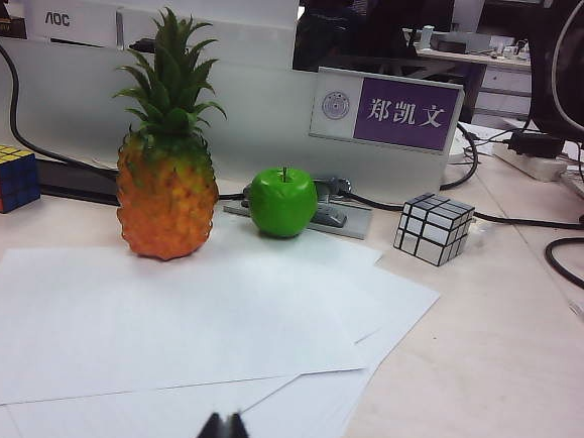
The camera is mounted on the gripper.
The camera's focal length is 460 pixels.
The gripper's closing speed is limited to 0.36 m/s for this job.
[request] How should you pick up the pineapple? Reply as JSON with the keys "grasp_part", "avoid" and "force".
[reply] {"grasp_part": "body", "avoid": "leaves", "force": "gentle"}
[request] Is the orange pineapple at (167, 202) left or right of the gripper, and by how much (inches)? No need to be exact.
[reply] left by 4
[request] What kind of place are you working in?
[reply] It looks like an office, with desks and a low partition.
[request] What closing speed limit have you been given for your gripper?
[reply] 0.36 m/s
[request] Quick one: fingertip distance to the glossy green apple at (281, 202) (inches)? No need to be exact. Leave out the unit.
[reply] 16
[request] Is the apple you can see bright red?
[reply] No, the apple is green.
